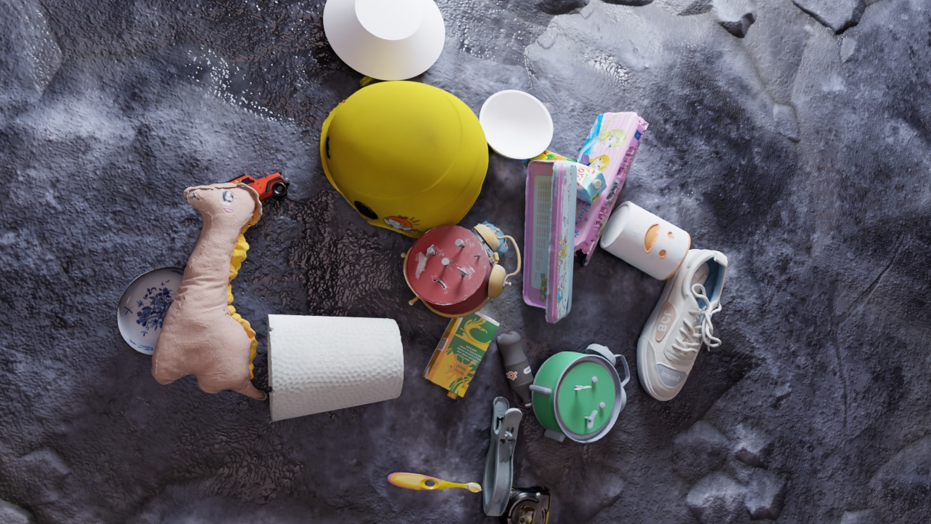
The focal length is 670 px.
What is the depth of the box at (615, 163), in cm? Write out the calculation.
Edges: (631, 112), (576, 253)
Actual size ≈ 22.7 cm
Apparent size = sqrt((631 - 576)^2 + (253 - 112)^2) = 151 px
Distance from the camera = focal length * actual size / apparent size = 670 * 22.7 / 151 = 100.7 cm
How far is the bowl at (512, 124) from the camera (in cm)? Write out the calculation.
Edges: (480, 124), (553, 124)
Actual size ≈ 10.8 cm
Apparent size = 553 - 480 = 73 px
Distance from the camera = focal length * actual size / apparent size = 670 * 10.8 / 73 = 99.1 cm
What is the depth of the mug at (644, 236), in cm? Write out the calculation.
Edges: (608, 220), (682, 262)
Actual size ≈ 12.7 cm
Apparent size = sqrt((682 - 608)^2 + (262 - 220)^2) = 85 px
Distance from the camera = focal length * actual size / apparent size = 670 * 12.7 / 85 = 100.1 cm
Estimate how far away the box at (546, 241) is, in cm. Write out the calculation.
Edges: (554, 160), (548, 322)
Actual size ≈ 22.1 cm
Apparent size = sqrt((554 - 548)^2 + (322 - 160)^2) = 162 px
Distance from the camera = focal length * actual size / apparent size = 670 * 22.1 / 162 = 91.4 cm
